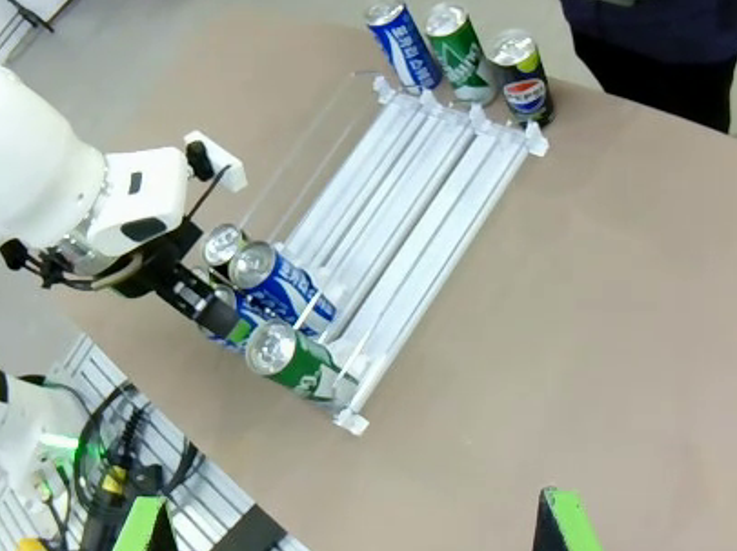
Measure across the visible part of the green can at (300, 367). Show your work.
Actual size ≈ 4.8 cm
Opposite edges: (289, 388), (314, 341)
Apparent size = √((314 - 289)² + (388 - 341)²) = 53 px
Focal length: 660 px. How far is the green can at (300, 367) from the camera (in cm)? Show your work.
Depth = focal length × actual size / apparent size = 660 × 4.8 / 53 = 59.8 cm
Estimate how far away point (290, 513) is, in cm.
66.5
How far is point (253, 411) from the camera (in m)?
0.732
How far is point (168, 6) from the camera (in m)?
2.958
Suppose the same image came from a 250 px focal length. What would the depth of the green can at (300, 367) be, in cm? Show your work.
Depth = focal length × actual size / apparent size = 250 × 4.8 / 53 = 22.6 cm
